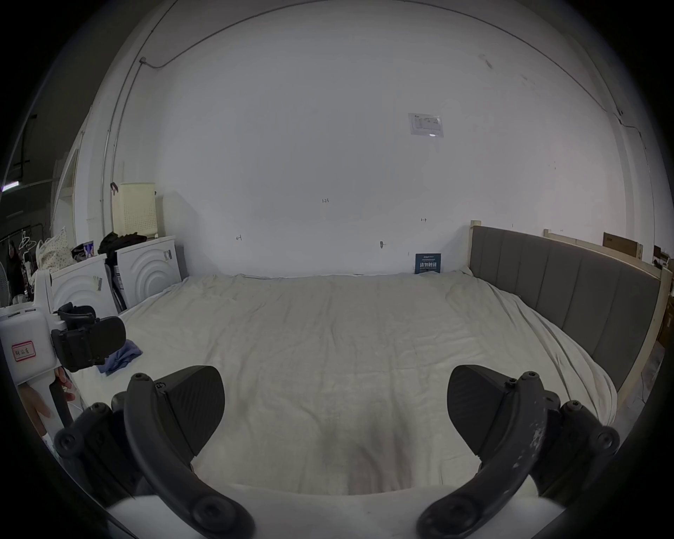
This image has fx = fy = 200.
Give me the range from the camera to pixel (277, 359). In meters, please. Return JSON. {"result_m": 0.482}
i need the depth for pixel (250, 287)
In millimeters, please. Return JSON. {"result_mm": 1038}
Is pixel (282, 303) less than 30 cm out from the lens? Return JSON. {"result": false}
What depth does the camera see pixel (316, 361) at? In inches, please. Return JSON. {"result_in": 18.8}
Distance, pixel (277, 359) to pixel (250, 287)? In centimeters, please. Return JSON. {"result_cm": 65.7}
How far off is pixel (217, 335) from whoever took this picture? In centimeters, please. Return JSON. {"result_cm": 57.0}
